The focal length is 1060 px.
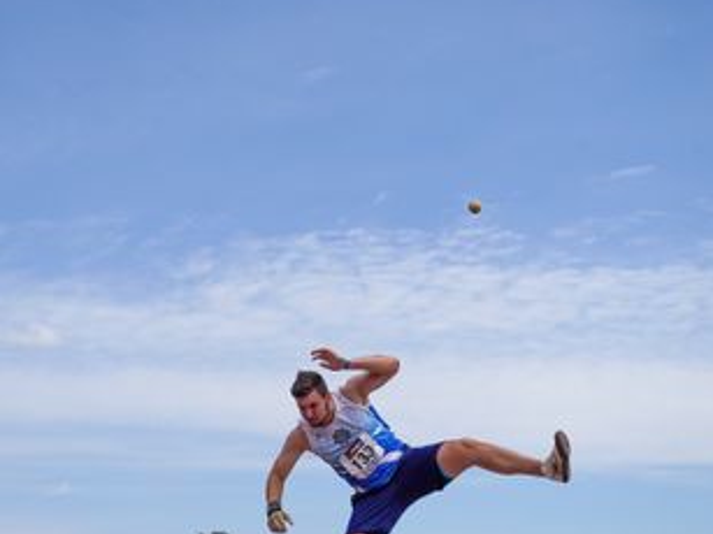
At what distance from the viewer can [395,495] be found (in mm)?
7730

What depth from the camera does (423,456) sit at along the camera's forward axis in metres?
7.62

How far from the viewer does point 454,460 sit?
24.4 feet

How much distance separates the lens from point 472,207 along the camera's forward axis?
45.6ft

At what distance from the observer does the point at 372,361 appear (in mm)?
7376

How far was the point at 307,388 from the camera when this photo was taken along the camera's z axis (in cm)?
748

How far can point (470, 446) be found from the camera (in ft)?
24.0

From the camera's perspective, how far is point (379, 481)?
7789 millimetres
